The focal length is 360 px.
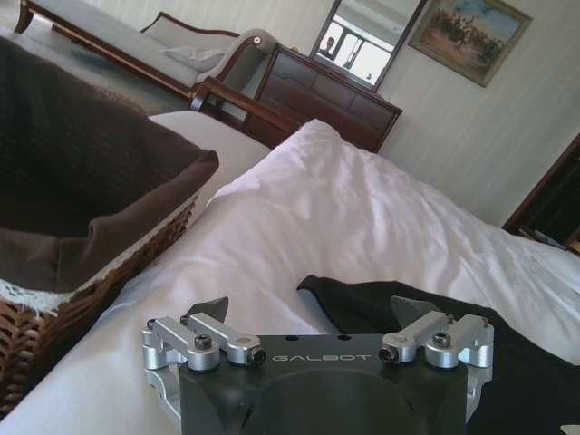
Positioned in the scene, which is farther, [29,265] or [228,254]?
[228,254]

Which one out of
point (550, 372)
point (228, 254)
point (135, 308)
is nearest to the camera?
point (135, 308)

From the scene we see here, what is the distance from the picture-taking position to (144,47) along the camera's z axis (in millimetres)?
2754

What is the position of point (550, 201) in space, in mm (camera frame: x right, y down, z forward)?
(2397, -191, 3292)

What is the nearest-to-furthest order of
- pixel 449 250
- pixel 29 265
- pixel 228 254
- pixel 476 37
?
pixel 29 265 → pixel 228 254 → pixel 449 250 → pixel 476 37

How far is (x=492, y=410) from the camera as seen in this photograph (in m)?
0.362

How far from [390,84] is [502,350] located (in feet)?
10.582

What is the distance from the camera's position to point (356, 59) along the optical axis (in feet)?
10.590

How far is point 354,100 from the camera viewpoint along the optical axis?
2921mm

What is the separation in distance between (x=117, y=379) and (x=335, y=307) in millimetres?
215

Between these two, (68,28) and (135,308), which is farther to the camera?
(68,28)

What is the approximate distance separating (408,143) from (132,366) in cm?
358.5

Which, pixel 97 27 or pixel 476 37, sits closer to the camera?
pixel 97 27

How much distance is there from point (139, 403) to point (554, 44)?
13.089 feet

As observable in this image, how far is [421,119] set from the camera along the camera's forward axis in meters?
3.364

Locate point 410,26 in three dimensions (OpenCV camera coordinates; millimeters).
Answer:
(1025, -1691, 3079)

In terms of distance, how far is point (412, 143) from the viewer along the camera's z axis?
345.4 cm

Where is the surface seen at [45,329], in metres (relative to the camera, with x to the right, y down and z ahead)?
(-0.168, 0.073, 0.243)

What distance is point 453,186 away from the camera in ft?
11.608

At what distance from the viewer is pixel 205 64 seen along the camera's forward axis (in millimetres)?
2784

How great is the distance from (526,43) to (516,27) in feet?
0.527

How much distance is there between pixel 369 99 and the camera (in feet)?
9.529

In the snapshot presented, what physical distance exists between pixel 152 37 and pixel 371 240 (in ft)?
11.183
